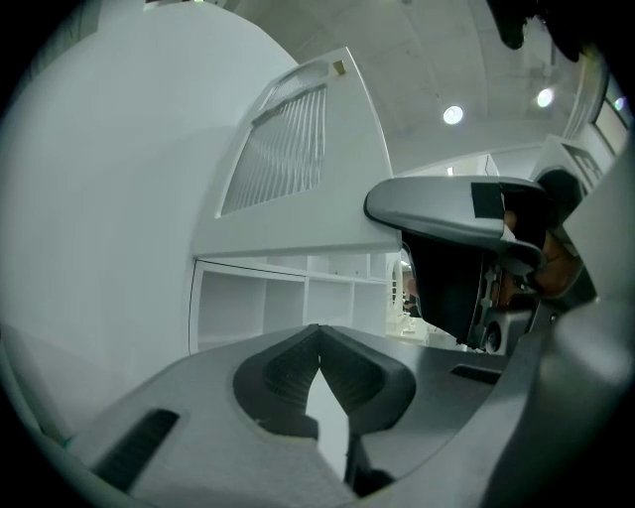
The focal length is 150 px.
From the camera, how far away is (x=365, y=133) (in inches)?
5.06

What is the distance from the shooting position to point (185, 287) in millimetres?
203

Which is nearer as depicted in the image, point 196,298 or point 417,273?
point 417,273

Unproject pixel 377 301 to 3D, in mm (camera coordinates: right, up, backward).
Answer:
(389, -319, -912)

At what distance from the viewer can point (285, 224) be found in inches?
5.52

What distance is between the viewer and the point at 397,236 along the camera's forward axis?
8.4cm

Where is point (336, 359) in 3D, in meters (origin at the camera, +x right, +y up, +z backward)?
(0.012, -0.068, -0.083)

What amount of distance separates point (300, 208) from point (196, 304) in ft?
0.812

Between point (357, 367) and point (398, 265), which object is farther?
point (398, 265)

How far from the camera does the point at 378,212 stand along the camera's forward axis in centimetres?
8.2

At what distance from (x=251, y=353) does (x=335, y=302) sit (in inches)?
33.92

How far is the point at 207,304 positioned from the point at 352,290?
2.870 feet

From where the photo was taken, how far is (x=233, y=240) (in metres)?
0.160

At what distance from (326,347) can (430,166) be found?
5927mm

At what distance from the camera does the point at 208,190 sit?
23.9 cm

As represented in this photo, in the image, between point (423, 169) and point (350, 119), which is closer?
point (350, 119)

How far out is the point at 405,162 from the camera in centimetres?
398.3
